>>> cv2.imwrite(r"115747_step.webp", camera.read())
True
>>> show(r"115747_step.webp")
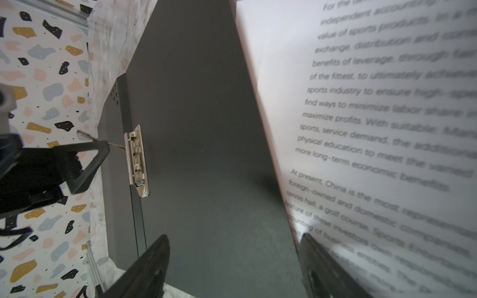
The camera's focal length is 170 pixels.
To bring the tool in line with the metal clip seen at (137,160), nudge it left.
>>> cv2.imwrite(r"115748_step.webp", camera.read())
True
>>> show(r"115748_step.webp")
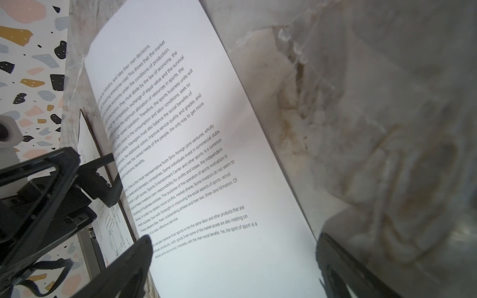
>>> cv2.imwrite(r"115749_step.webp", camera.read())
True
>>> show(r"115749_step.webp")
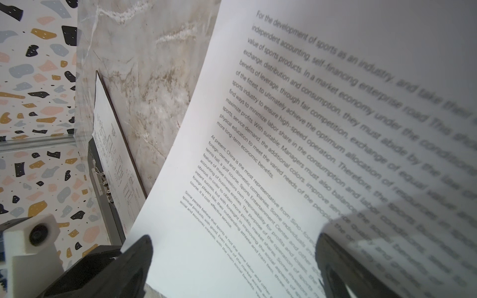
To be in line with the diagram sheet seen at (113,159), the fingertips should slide 25.3 cm to the left.
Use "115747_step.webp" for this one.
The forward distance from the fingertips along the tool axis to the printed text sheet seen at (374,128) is 0.8 cm.
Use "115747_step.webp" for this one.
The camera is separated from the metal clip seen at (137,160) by 24.3 cm.
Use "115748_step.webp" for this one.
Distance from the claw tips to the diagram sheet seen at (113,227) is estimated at 33.5 cm.
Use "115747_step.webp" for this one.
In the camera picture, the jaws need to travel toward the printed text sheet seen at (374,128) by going up.
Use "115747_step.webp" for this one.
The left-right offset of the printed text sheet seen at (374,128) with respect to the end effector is 6.3 cm to the right.
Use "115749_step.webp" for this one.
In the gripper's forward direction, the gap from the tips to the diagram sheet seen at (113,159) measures 24.5 cm.
